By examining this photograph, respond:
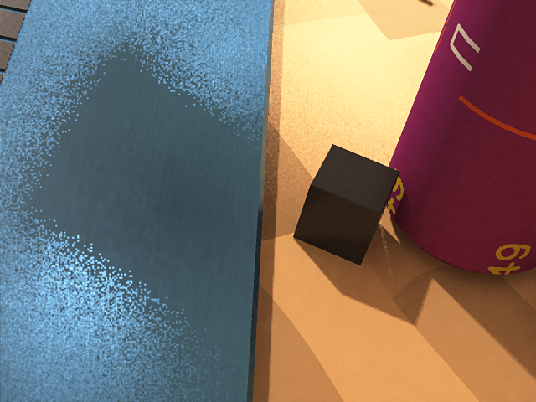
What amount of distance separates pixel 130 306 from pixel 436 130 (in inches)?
4.41

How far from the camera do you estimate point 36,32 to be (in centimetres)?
39.7

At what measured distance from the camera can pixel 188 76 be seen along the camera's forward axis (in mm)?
398

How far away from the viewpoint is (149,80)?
1.284ft

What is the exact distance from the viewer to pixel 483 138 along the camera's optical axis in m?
0.333

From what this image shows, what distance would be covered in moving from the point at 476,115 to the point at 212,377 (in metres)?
0.113

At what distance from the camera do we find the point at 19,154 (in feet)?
1.141

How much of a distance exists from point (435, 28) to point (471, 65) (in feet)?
0.542

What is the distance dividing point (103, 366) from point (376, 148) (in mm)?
159

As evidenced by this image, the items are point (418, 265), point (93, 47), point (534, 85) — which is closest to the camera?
point (534, 85)

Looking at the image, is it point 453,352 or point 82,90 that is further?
point 82,90

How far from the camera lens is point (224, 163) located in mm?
367

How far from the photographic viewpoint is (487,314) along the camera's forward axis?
359 millimetres

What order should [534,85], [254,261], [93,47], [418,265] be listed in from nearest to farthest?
[534,85] → [254,261] → [418,265] → [93,47]

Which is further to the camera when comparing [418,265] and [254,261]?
[418,265]

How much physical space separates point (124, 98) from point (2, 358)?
122mm

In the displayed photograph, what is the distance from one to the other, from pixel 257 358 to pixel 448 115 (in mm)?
95

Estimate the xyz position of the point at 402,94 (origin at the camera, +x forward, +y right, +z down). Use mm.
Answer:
(442, 55, -43)

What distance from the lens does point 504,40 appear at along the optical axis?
0.313 metres

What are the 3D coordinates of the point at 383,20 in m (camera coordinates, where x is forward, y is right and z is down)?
(0.481, 0.051, -0.080)

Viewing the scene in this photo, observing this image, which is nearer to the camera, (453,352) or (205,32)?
(453,352)

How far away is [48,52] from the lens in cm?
39.0

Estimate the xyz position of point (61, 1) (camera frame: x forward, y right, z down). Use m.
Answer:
(0.415, -0.079, -0.076)
